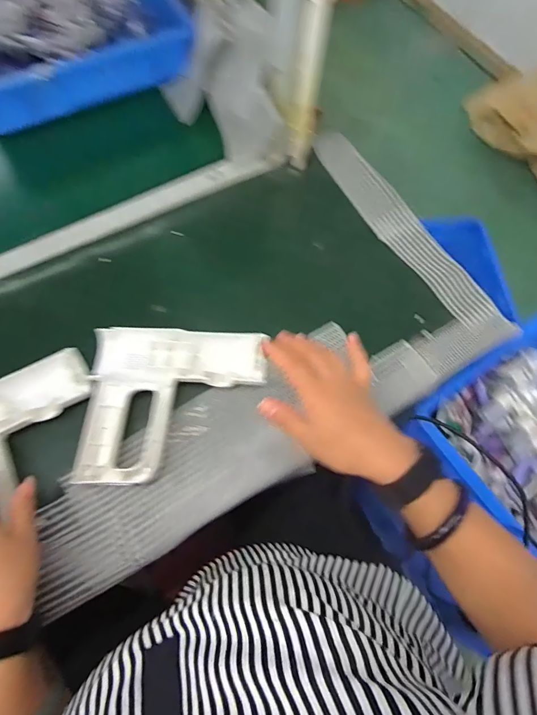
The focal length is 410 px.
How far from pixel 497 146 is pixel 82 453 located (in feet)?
5.88

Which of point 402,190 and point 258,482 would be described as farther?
point 402,190

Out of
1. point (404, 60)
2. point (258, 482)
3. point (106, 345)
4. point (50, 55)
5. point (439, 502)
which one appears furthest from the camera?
point (404, 60)

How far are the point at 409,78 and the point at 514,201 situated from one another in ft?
2.33

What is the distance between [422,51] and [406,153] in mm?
398

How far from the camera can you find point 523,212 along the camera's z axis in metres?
1.66

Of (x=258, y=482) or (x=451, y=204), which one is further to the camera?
(x=451, y=204)

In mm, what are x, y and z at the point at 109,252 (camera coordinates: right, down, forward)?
(-219, -145, 564)

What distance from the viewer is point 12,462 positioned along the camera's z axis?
1.526 feet

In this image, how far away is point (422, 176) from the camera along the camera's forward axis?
185.4 centimetres

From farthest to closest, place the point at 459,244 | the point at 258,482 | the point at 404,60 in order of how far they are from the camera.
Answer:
the point at 404,60, the point at 459,244, the point at 258,482

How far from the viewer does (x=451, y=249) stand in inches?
48.29

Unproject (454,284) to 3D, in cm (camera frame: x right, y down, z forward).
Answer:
(25.6, -10.1, 56.4)

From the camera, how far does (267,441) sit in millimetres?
472

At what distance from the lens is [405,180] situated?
1877 millimetres

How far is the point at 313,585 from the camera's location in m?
0.35

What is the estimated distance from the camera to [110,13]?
2.330 ft

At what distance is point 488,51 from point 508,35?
8.2 cm

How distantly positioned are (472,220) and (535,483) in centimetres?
88.7

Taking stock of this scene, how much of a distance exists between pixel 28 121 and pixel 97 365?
46.6cm

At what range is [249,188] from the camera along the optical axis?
1.996 feet

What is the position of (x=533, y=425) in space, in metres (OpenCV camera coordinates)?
(0.394, 0.101, 0.607)
